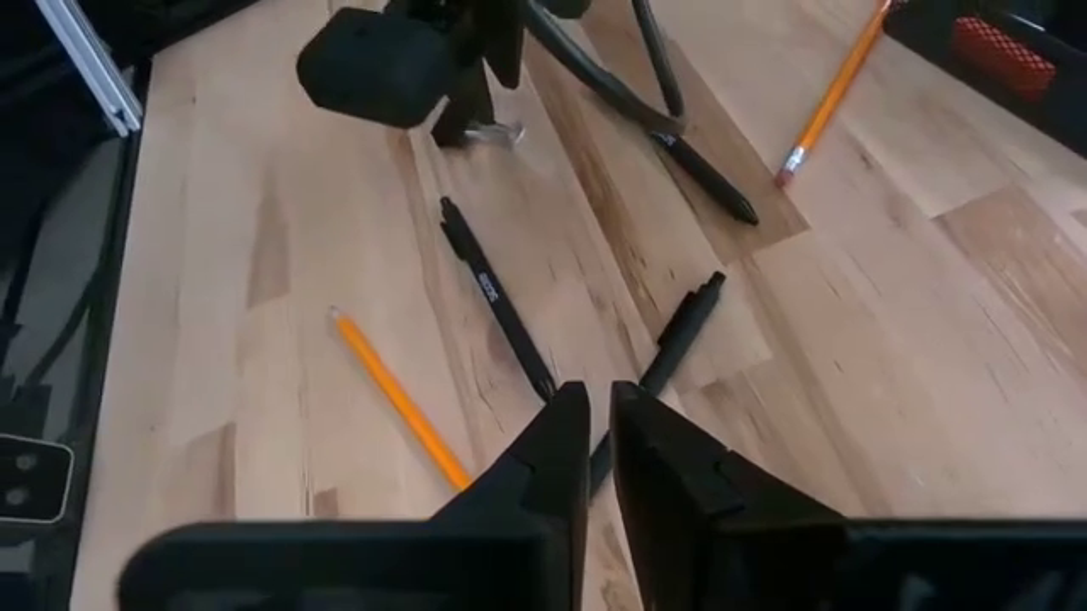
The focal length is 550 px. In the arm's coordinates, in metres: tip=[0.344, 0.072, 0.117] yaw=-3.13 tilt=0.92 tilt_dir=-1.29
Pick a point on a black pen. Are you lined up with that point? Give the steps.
Black pen: at (454, 226)
Spot straight below the gripper: (688, 507)
Gap right in the picture ~ -0.107 m
Gap up in the picture ~ 0.150 m
Picture right, in the arm's axes = (cos(yaw), sin(yaw)) = (cos(-3.13), sin(-3.13)) = (-1.000, -0.012)
Picture up, in the arm's axes = (-sin(yaw), cos(yaw)) = (0.012, -1.000)
Move = gap right * picture right + gap up * picture up = -0.107 * (-1.000, -0.012) + 0.150 * (0.012, -1.000) = (0.109, -0.149) m
New position = tip + move = (0.344, 0.072) + (0.109, -0.149) = (0.453, -0.077) m
Length of the move = sqrt(0.109**2 + (-0.149)**2) = 0.185 m
Lined up (within 0.02 m)? 0.185 >= 0.02, so no
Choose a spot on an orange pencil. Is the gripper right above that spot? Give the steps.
Orange pencil: at (401, 401)
Spot straight below the gripper: (688, 507)
Gap right in the picture ~ -0.128 m
Gap up in the picture ~ 0.054 m
Picture right, in the arm's axes = (cos(yaw), sin(yaw)) = (cos(-3.13), sin(-3.13)) = (-1.000, -0.012)
Picture up, in the arm's axes = (-sin(yaw), cos(yaw)) = (0.012, -1.000)
Move = gap right * picture right + gap up * picture up = -0.128 * (-1.000, -0.012) + 0.054 * (0.012, -1.000) = (0.129, -0.052) m
New position = tip + move = (0.344, 0.072) + (0.129, -0.052) = (0.473, 0.020) m
Length of the move = sqrt(0.129**2 + (-0.052)**2) = 0.139 m
Lined up (within 0.02 m)? 0.139 >= 0.02, so no
